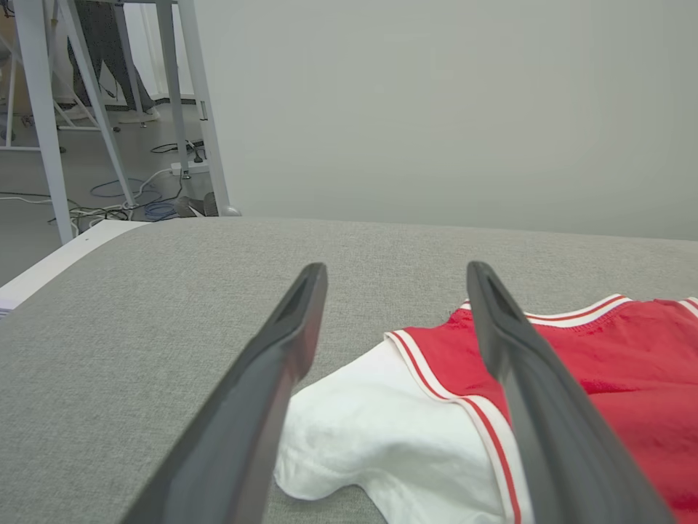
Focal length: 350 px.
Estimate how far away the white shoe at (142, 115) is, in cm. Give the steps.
Real span: about 26.4 cm
Opposite edges: (119, 119), (158, 113)
Apparent span = sqrt((158 - 119)^2 + (119 - 113)^2) = 39 px
Depth = focal length * real span / apparent span = 350 * 26.4 / 39 = 236.9 cm
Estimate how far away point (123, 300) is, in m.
0.318
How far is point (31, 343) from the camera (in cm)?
27.5
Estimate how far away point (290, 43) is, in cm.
58.2
